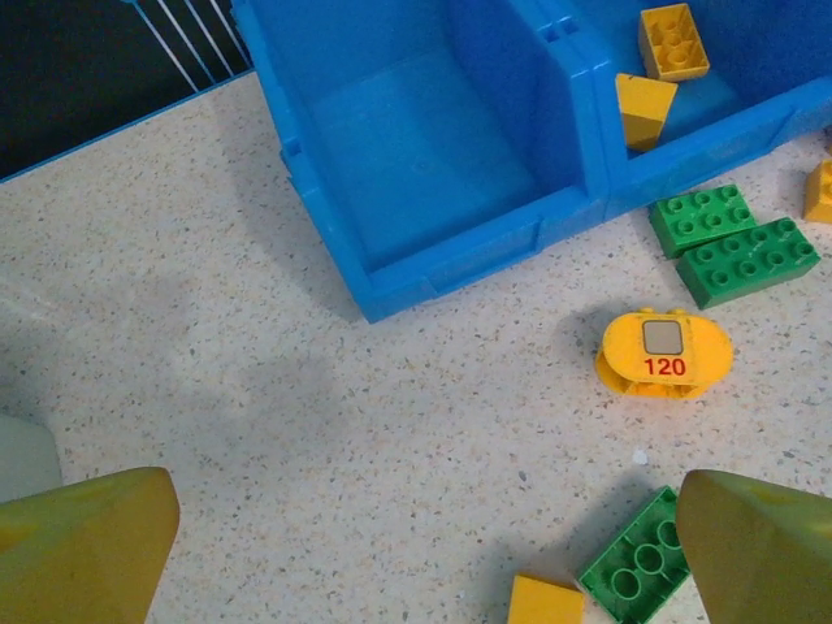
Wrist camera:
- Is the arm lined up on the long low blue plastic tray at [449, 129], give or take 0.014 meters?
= no
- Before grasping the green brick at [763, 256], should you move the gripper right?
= yes
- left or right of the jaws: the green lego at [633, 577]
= right
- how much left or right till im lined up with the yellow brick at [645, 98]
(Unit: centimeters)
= 14.0 to the right
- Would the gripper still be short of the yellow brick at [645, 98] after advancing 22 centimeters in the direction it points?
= yes
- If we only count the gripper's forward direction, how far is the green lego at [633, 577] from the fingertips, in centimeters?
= 8.7
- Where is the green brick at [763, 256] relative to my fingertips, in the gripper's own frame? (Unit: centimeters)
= 19.2 to the right; 2.9 down; 20.3 forward
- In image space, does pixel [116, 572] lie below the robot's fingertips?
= yes
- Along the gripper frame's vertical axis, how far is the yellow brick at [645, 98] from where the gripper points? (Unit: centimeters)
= 4.9 up
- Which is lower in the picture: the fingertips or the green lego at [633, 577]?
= the green lego at [633, 577]
